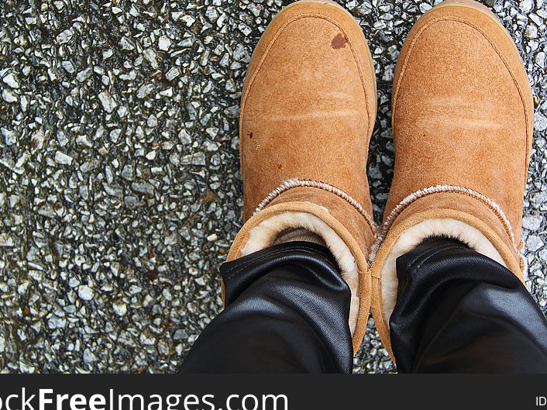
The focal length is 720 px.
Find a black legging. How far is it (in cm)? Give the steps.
Pixel: (422, 318)
Edge pixels: (215, 318), (543, 318)
Apparent size = 543 - 215 = 328 px
True size ≈ 21.0 cm
Distance = focal length × true size / apparent size = 720 × 21.0 / 328 = 46.1 cm
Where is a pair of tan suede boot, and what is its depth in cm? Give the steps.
Pixel: (428, 135)
Edge pixels: (242, 153), (531, 132)
Apparent size = √((531 - 242)² + (153 - 132)²) = 290 px
True size ≈ 23.5 cm
Distance = focal length × true size / apparent size = 720 × 23.5 / 290 = 58.3 cm
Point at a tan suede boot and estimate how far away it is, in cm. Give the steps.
Pixel: (455, 144)
Edge pixels: (393, 355), (476, 5)
Apparent size = √((476 - 393)² + (355 - 5)²) = 360 px
True size ≈ 29.1 cm
Distance = focal length × true size / apparent size = 720 × 29.1 / 360 = 58.2 cm
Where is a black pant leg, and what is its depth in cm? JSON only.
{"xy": [467, 316], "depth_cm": 44.4}
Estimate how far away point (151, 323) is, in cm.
64.6
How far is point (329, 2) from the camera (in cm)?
58.9
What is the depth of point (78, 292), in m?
0.647
